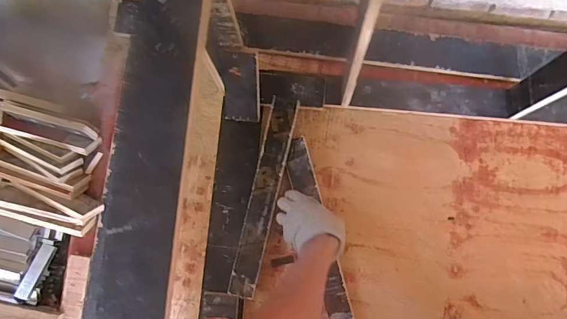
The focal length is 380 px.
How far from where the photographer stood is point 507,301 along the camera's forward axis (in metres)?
0.682

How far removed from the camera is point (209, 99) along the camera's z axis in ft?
2.515

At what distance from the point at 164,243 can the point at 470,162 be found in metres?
0.619

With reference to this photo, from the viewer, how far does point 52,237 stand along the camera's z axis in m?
0.729

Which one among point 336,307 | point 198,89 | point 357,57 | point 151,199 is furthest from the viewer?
point 198,89

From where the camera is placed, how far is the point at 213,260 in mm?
695

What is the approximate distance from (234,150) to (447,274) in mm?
468

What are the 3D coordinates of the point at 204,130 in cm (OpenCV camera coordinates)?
(-15.7, -5.7, 75.7)

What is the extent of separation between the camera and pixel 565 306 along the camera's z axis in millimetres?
676

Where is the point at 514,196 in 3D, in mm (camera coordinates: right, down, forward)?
(445, 72, 708)

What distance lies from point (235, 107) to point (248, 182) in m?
0.143

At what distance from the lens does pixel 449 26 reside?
789 millimetres

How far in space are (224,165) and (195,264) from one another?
0.200m

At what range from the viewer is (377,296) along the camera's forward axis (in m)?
0.687

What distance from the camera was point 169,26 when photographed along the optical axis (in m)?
0.352

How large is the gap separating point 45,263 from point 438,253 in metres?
0.750

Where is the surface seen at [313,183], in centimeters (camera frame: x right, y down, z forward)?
(5.7, 4.6, 69.6)

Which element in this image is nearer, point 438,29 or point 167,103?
point 167,103

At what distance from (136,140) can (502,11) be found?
768mm

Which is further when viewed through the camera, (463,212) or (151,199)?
(463,212)

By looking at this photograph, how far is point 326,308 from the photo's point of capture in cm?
67.3

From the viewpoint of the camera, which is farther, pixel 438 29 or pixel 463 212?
pixel 438 29

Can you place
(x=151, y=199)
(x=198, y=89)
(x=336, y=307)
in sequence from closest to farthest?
(x=151, y=199) < (x=336, y=307) < (x=198, y=89)
